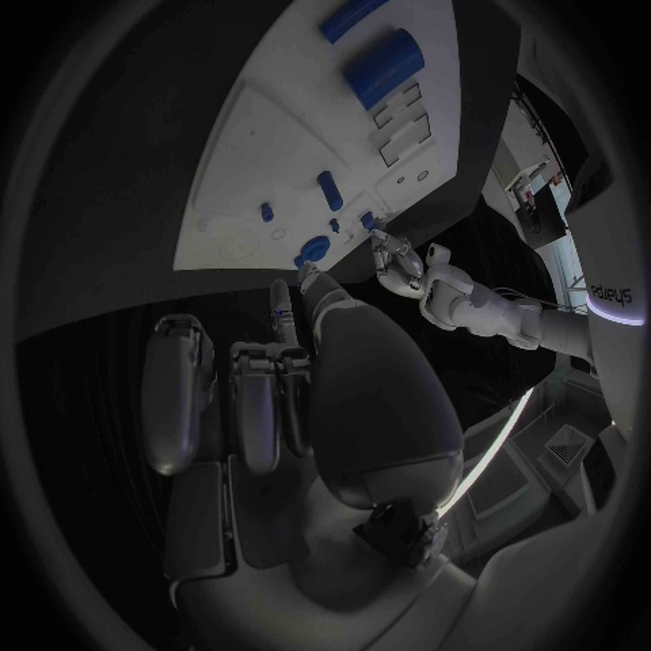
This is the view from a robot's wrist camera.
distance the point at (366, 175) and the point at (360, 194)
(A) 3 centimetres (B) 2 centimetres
(A) 3 centimetres
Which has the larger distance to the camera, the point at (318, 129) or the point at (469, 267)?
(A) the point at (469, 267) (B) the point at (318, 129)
(A) the point at (469, 267)
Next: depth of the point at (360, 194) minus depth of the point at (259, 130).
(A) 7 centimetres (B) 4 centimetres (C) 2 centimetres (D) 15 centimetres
(D) 15 centimetres
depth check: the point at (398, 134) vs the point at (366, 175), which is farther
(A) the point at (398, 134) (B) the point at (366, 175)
(B) the point at (366, 175)
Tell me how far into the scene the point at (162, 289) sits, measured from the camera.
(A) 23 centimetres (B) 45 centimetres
(A) 23 centimetres
